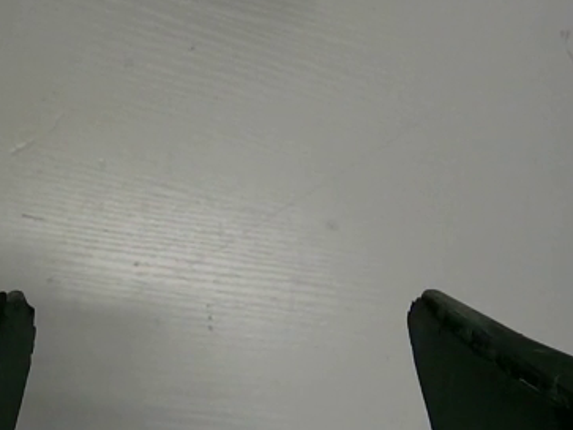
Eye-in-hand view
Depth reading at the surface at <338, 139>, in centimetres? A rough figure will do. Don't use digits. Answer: Thirty-three centimetres
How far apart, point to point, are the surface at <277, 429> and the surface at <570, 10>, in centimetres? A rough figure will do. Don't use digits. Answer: Thirty-one centimetres
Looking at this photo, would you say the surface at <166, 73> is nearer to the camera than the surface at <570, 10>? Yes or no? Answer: Yes
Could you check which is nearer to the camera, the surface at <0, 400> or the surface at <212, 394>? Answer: The surface at <0, 400>
